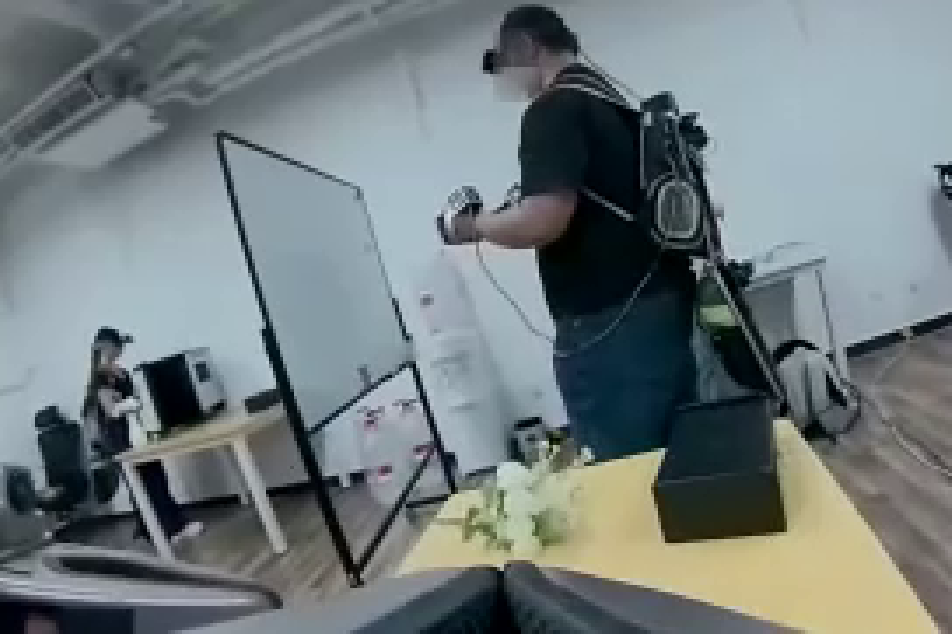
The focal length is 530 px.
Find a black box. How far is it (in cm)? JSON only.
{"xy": [719, 471], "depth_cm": 58.7}
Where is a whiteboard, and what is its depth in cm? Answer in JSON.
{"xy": [320, 317], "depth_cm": 183.5}
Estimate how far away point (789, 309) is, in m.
3.04
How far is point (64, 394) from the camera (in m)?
4.19
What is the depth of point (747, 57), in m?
3.15
